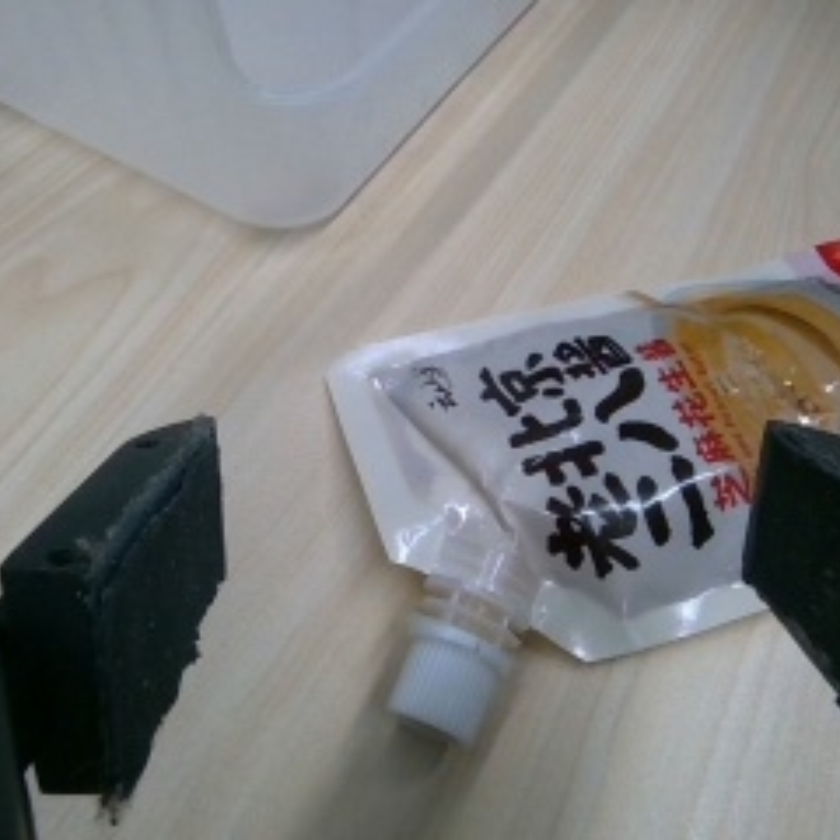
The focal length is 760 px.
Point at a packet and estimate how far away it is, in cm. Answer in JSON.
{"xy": [551, 428], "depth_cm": 16.7}
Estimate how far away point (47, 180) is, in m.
0.216
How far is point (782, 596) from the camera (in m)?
0.091
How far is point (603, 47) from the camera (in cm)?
27.1
